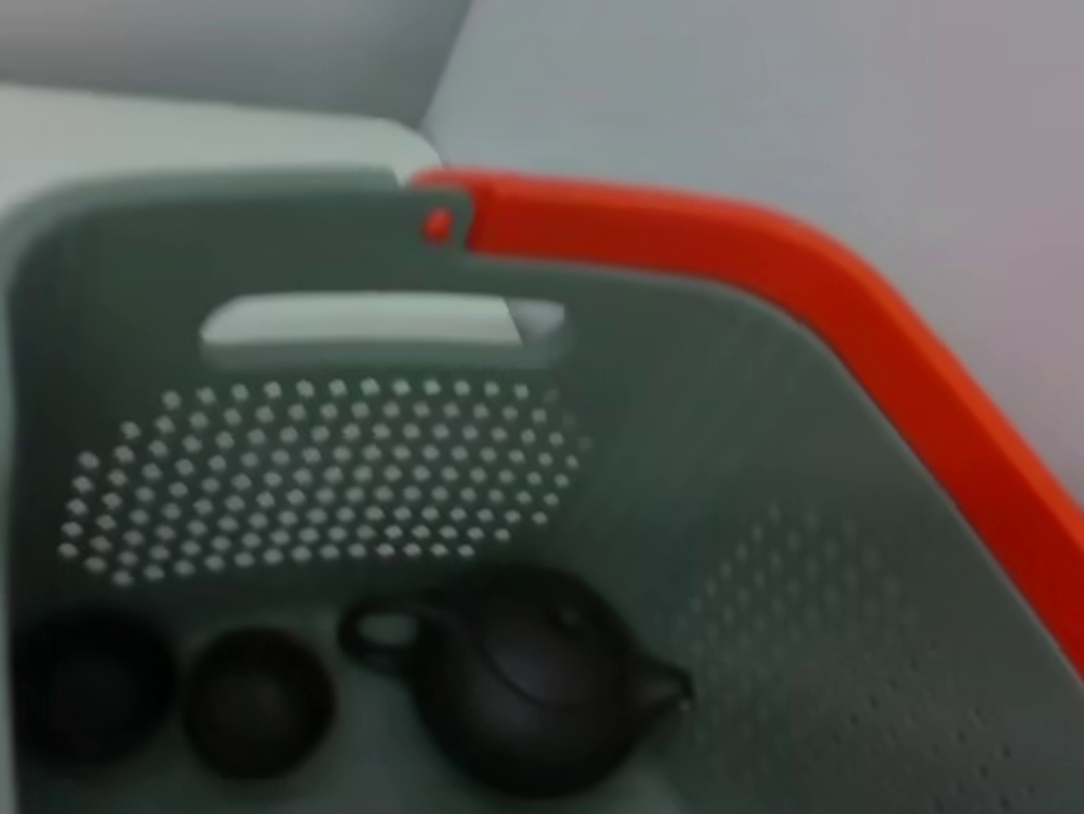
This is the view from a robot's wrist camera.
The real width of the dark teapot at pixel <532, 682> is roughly 7.6 cm.
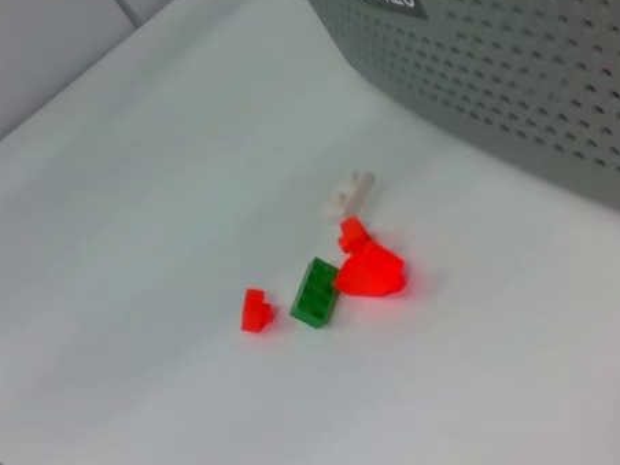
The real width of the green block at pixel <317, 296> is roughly 1.8 cm.
